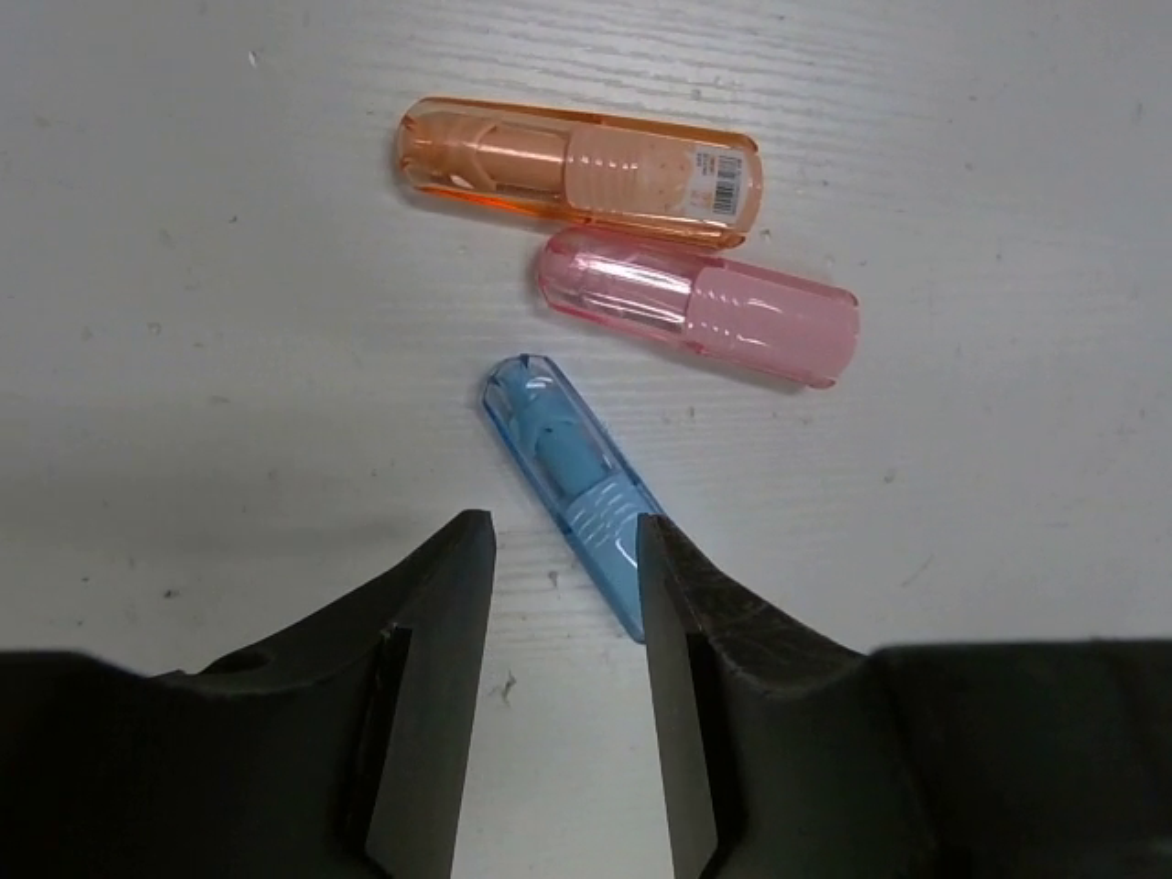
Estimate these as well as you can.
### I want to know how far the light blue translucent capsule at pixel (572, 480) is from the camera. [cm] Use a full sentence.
The light blue translucent capsule at pixel (572, 480) is at a depth of 17.6 cm.

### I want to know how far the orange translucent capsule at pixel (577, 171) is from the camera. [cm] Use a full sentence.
The orange translucent capsule at pixel (577, 171) is at a depth of 16.0 cm.

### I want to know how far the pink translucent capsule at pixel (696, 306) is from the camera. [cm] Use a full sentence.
The pink translucent capsule at pixel (696, 306) is at a depth of 17.4 cm.

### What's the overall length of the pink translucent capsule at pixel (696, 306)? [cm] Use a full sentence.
From one end to the other, the pink translucent capsule at pixel (696, 306) is roughly 8.5 cm.

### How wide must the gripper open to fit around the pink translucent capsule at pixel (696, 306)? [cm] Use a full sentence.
The true width of the pink translucent capsule at pixel (696, 306) is 2.3 cm.

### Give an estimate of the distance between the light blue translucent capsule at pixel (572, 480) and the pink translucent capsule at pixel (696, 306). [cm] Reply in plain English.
Straight-line distance, the light blue translucent capsule at pixel (572, 480) to the pink translucent capsule at pixel (696, 306): 5.2 cm.

